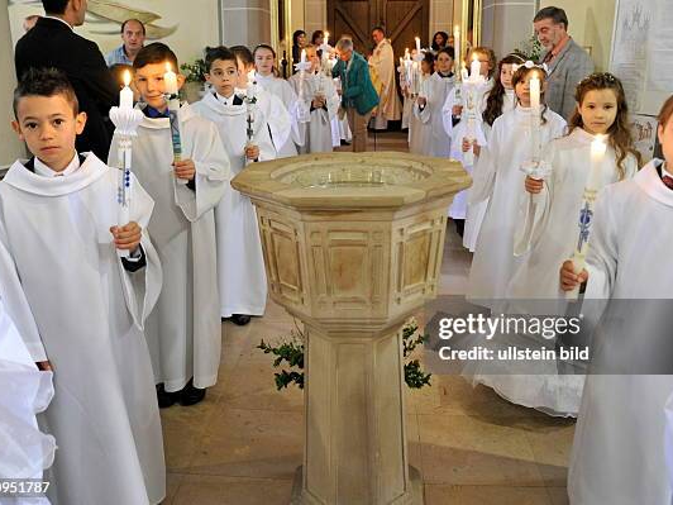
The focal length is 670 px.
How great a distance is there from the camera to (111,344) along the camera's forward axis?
2419 mm

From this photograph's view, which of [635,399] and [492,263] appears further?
[492,263]

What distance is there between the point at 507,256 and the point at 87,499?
2.86 m

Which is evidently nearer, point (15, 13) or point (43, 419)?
point (43, 419)

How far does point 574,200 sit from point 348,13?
1361 centimetres

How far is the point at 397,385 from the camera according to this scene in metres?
2.44

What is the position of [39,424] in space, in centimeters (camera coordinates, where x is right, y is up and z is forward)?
(-102, -59, 234)

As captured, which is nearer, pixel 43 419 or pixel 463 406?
pixel 43 419

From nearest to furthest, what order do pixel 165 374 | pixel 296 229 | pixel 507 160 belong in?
pixel 296 229 < pixel 165 374 < pixel 507 160

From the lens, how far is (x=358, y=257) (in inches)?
79.6

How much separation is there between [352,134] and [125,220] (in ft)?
31.0

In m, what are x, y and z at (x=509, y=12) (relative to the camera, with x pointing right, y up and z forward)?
(1.89, 2.63, 7.29)

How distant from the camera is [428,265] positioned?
220 centimetres

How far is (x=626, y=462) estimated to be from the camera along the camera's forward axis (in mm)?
2385

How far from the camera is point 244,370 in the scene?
3.99m

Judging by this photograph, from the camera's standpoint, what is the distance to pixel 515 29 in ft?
24.1

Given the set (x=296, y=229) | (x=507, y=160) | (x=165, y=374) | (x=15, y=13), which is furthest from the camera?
(x=15, y=13)

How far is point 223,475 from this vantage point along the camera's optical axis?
300 centimetres

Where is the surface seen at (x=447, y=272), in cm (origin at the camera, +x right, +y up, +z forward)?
(96, -18, 579)

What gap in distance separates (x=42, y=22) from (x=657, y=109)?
13.2 feet

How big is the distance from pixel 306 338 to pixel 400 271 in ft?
1.80

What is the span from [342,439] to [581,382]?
5.14 ft

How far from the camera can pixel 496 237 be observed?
438cm
